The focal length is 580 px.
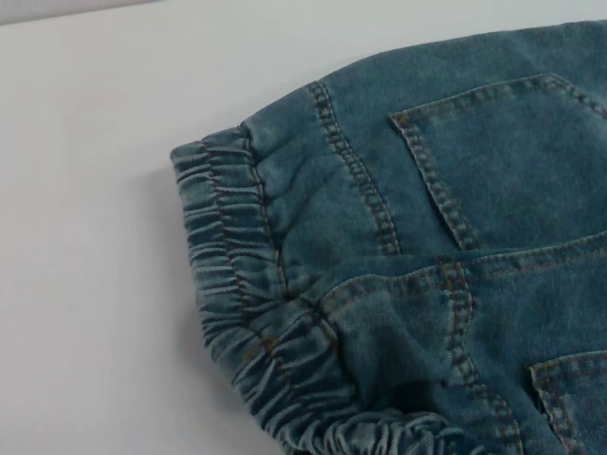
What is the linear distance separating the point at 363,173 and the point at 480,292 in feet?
0.30

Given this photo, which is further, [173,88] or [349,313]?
[173,88]

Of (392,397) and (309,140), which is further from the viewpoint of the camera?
(309,140)

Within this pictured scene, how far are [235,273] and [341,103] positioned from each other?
4.90 inches

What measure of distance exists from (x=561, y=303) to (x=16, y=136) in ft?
1.02

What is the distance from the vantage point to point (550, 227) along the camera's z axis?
0.31 m

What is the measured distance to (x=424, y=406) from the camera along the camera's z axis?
255 millimetres

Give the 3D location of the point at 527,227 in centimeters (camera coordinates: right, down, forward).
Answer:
(12.3, -0.2, 31.0)

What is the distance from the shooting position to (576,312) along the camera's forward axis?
28.5 centimetres

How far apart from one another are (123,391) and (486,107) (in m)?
0.26

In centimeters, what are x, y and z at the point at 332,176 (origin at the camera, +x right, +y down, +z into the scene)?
(2.0, -3.0, 32.1)

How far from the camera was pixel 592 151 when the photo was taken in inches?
13.24

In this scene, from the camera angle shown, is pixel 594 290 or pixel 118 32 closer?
pixel 594 290

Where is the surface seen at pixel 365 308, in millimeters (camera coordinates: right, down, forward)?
(32, 37, 271)

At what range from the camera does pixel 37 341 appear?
27.7 centimetres

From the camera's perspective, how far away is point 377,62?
360 millimetres

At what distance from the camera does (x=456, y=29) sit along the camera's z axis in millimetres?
391

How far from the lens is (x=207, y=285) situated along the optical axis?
0.29 metres

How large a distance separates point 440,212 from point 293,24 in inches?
6.68

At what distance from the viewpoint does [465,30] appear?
15.37 inches

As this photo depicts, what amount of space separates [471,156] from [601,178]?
0.07 m
